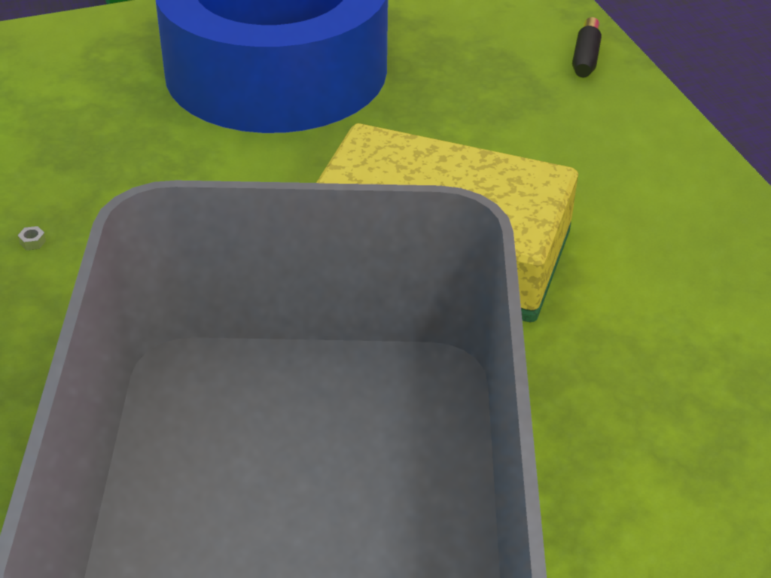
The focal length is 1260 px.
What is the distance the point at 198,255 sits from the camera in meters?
0.470

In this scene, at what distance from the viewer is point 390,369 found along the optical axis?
487 mm

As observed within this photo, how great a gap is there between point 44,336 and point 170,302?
0.058 meters

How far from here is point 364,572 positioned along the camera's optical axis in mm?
418

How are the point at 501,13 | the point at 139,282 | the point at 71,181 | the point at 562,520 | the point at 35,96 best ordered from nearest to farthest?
the point at 562,520
the point at 139,282
the point at 71,181
the point at 35,96
the point at 501,13

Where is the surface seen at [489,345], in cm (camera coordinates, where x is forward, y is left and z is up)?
(47.3, -3.9, -2.1)

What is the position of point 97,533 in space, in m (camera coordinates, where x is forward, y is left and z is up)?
(0.428, 0.098, -0.083)

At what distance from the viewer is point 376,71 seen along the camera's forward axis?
24.56 inches

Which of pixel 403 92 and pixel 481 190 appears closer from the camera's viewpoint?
pixel 481 190

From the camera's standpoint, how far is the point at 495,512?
437 mm

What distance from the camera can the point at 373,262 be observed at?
47.1cm

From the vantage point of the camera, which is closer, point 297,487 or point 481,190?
point 297,487

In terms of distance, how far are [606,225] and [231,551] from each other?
0.234m

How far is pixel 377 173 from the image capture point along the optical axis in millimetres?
530

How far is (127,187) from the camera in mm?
576

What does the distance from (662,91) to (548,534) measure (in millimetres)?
291

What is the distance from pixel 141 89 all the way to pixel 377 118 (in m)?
0.122
